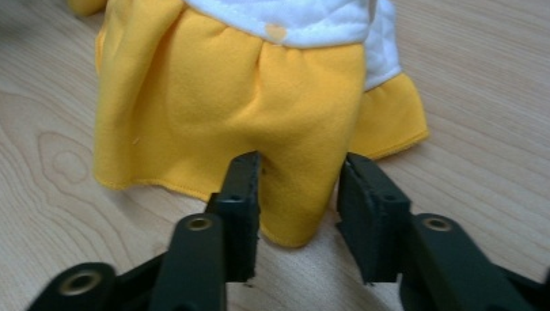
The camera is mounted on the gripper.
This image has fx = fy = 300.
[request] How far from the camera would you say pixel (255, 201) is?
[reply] It's about 3.0 inches away.
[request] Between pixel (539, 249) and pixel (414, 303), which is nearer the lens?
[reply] Looks like pixel (414, 303).
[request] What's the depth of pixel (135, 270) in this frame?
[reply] I'd say 2.4 inches.
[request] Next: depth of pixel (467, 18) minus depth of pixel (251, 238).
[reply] By about 3.7 inches.
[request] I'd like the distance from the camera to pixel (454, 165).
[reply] About 4.8 inches from the camera.
